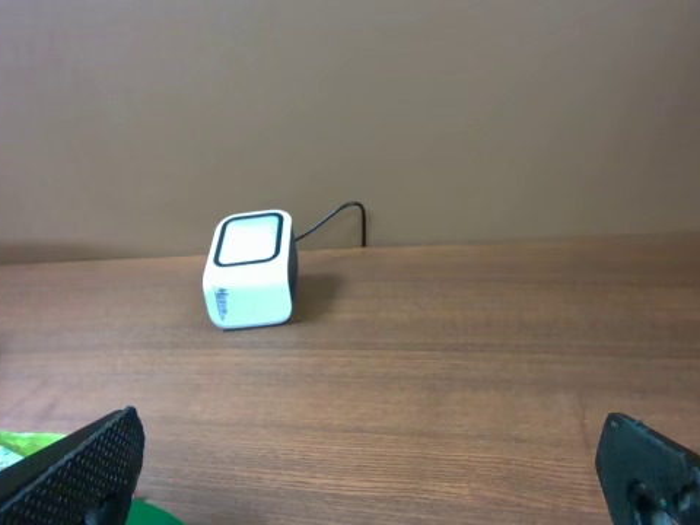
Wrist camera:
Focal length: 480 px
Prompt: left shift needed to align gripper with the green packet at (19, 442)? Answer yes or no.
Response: yes

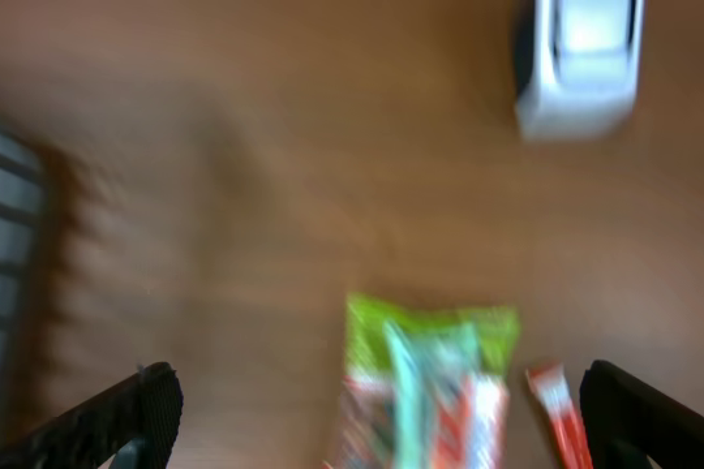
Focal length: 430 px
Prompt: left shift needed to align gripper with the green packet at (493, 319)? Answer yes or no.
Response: no

